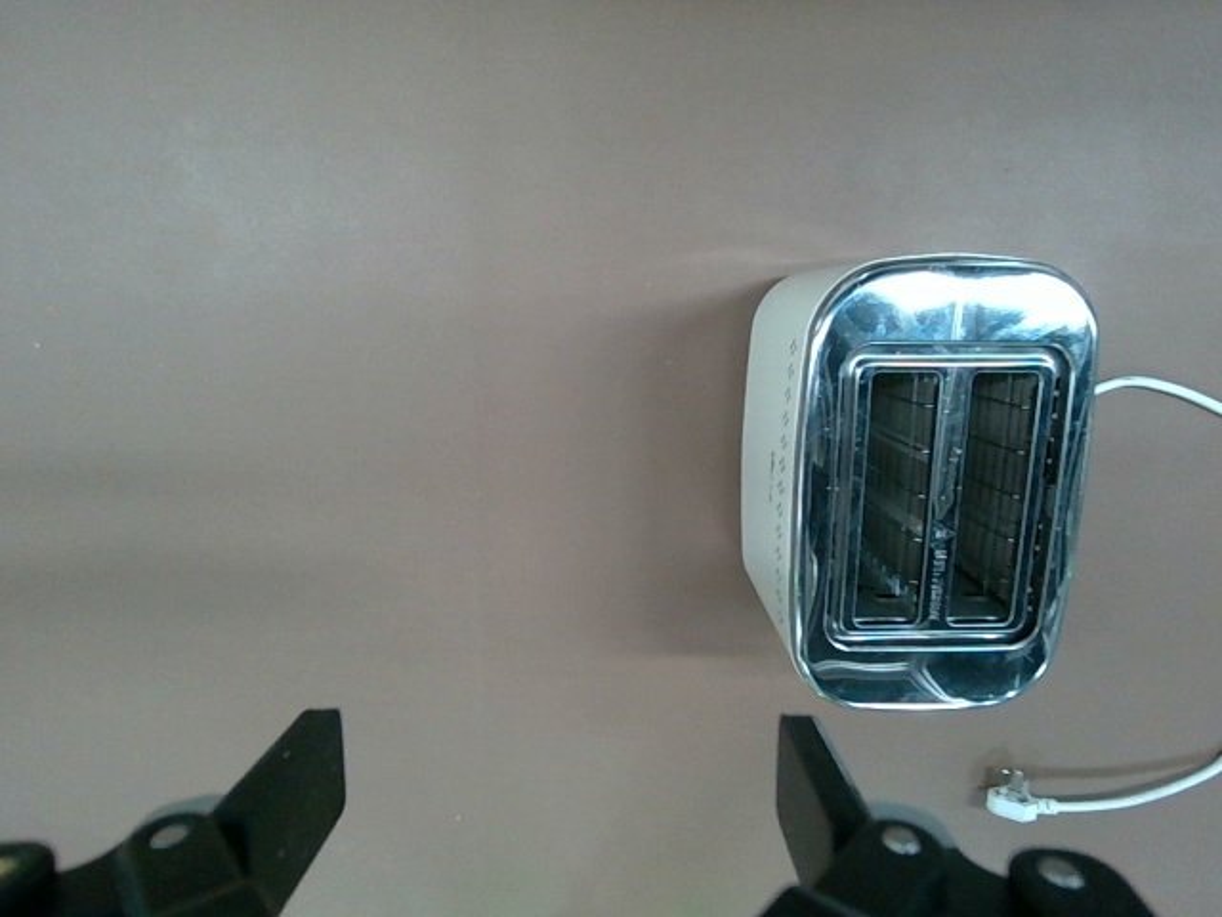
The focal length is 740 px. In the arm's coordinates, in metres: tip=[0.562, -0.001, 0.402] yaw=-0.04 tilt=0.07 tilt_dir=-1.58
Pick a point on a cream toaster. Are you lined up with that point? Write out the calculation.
Cream toaster: pixel (936, 478)
Going straight down, the gripper lands at: (595, 441)
Offset right in the picture ~ 0.182 m
Offset up in the picture ~ 0.007 m (measured parallel to the ground, though from here the point appears below the landing spot)
Picture right, in the arm's axes = (cos(yaw), sin(yaw)) = (cos(-0.04), sin(-0.04)) = (0.999, -0.040)
Picture up, in the arm's axes = (-sin(yaw), cos(yaw)) = (0.040, 0.999)
Move = offset right * picture right + offset up * picture up = 0.182 * (0.999, -0.040) + 0.007 * (0.040, 0.999) = (0.182, 0.000) m
Goal = tip + move = (0.562, -0.001) + (0.182, 0.000) = (0.744, -0.001) m
Length of the move = sqrt(0.182**2 + 0.000**2) = 0.182 m
Lined up (within 0.02 m)? 0.182 >= 0.02, so no
